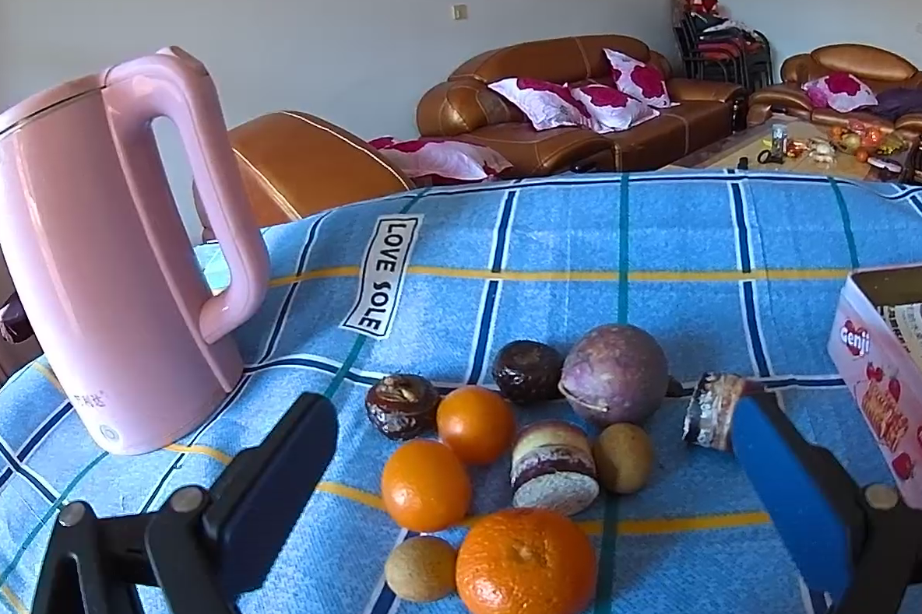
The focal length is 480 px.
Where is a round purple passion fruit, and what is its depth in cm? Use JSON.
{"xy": [617, 376], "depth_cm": 19.1}
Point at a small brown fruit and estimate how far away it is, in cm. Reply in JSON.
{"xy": [422, 563], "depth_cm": 13.8}
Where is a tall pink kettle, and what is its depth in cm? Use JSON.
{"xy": [128, 324], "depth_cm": 19.2}
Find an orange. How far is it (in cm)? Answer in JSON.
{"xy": [526, 570], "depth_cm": 12.2}
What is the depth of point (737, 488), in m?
0.168
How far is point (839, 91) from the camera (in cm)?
261.5
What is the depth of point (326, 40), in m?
1.957
